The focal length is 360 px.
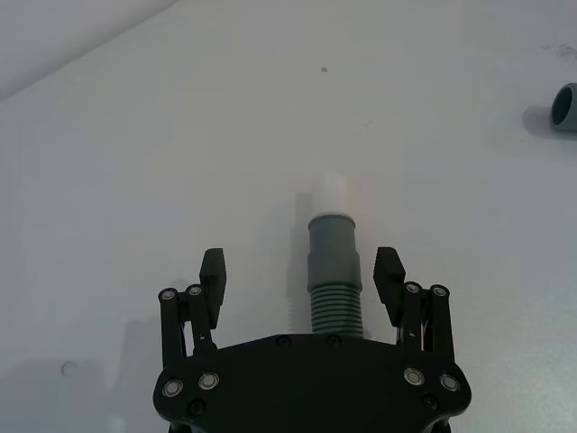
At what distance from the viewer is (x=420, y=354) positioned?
106 mm

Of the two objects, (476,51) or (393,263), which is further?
(476,51)

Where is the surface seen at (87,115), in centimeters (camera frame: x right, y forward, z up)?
(-15.5, 26.9, 7.3)

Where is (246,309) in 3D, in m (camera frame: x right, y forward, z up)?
(-0.023, 0.189, -0.052)

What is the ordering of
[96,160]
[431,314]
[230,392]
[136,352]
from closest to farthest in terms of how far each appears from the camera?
[230,392], [431,314], [136,352], [96,160]

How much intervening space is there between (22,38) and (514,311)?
1.268 feet

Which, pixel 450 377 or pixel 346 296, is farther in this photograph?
pixel 346 296

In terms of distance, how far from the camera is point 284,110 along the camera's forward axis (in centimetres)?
25.4

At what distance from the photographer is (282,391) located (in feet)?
0.307

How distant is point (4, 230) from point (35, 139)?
0.247ft

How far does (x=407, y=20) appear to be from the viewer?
29.1cm

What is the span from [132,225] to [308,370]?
0.161 meters

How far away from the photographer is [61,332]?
190 millimetres

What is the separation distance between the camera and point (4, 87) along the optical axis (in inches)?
11.33

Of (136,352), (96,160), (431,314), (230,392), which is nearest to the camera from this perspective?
(230,392)

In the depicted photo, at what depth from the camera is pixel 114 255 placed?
0.688ft

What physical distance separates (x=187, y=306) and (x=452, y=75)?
0.241 metres

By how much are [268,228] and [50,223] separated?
141mm

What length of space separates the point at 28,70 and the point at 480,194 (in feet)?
1.177

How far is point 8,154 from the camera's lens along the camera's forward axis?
0.257m

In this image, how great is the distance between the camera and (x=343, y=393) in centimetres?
9.3

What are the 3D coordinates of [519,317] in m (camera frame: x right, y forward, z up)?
(0.115, 0.176, -0.053)
